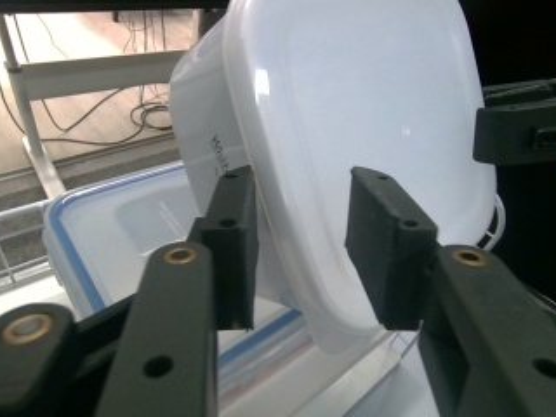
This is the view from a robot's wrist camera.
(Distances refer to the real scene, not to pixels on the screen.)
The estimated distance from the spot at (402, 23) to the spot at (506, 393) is 15.4cm.
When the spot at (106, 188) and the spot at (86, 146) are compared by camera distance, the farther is the spot at (86, 146).
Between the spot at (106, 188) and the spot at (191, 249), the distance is 14.9cm.
